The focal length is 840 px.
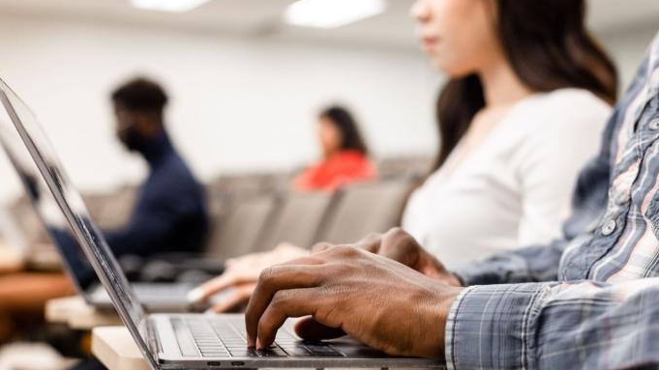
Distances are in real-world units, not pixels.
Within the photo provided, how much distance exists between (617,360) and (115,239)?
229 cm

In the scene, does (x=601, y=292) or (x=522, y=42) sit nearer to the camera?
(x=601, y=292)

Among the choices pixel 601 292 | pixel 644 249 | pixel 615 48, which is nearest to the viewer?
pixel 601 292

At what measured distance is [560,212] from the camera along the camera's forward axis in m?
1.11

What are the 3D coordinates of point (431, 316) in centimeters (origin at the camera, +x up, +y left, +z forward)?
(-9, -7, 58)

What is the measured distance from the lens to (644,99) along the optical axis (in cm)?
81

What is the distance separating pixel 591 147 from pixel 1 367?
2879 mm

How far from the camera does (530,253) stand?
38.4 inches

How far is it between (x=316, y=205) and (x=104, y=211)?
2.74 m

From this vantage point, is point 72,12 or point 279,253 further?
point 72,12

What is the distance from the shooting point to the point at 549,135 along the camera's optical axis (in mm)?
1163

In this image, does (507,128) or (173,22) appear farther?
(173,22)

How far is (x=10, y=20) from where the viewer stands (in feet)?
27.3

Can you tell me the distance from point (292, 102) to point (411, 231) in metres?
9.00

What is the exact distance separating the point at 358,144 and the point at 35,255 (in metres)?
3.02

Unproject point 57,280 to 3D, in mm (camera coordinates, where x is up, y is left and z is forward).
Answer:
(-272, 771, 2370)

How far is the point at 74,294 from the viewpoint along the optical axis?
2.33m

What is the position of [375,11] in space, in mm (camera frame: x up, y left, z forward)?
(1834, -489, 8836)

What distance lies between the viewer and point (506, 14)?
1330 millimetres

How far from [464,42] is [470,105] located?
0.19m

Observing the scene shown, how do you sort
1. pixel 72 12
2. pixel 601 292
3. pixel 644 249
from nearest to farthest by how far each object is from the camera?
pixel 601 292 < pixel 644 249 < pixel 72 12

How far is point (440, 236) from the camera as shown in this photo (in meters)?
1.18

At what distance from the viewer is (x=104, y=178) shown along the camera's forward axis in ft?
29.4
